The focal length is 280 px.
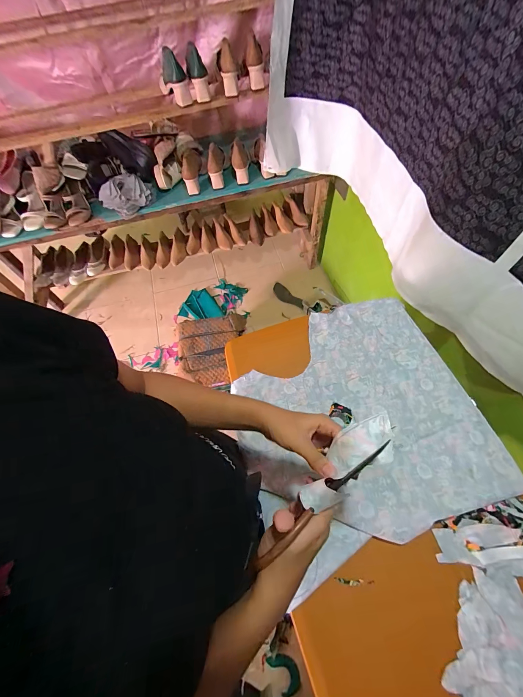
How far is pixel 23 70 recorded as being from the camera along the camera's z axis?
1049 mm

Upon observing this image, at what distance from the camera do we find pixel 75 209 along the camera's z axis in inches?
43.45

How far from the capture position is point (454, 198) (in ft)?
2.01

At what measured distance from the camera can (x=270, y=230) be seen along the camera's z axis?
156.7 cm

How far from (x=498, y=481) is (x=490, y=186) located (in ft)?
1.81

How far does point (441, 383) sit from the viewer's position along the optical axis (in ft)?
2.05

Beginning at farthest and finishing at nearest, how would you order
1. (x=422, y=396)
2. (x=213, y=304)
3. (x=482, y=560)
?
(x=213, y=304) → (x=422, y=396) → (x=482, y=560)

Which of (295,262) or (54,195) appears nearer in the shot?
(54,195)

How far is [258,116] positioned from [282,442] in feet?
5.30

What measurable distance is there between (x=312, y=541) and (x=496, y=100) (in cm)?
77.0

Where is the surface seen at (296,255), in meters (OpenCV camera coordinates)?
(0.229, -0.608, 1.842)

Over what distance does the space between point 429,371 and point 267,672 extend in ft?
3.72

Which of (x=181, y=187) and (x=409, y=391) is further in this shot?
(x=181, y=187)

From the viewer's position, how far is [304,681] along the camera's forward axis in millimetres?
909

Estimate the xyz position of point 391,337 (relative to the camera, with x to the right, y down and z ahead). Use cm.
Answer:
(31.6, -2.6, 68.3)

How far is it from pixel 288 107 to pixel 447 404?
113.1 centimetres

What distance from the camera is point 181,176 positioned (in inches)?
44.01

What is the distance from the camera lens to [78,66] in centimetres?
107.4

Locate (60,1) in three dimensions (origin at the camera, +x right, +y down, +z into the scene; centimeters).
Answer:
(-63.7, -109.9, 89.0)

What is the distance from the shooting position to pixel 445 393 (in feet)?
2.01

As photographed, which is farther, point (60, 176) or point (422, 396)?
point (60, 176)

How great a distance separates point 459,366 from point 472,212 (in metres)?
0.46

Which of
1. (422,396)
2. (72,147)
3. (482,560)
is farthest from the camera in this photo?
(72,147)
